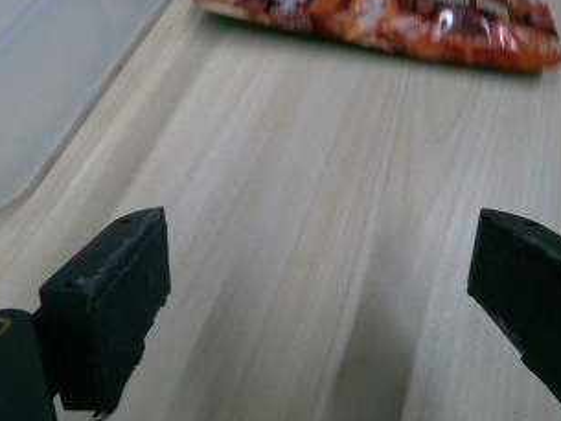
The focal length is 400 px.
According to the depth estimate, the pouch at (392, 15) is 174 millimeters from the camera.
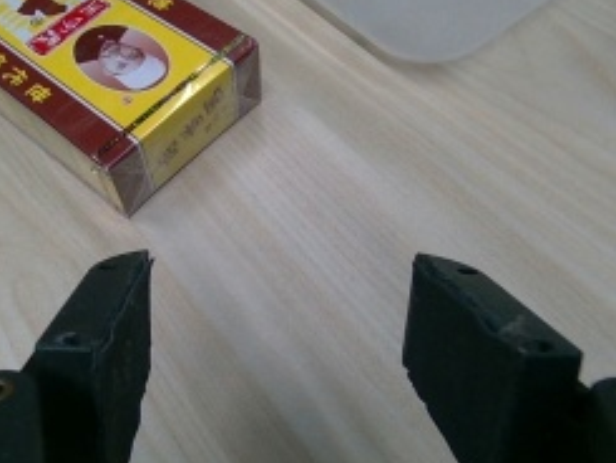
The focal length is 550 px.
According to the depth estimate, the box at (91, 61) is 151 millimeters from the camera.
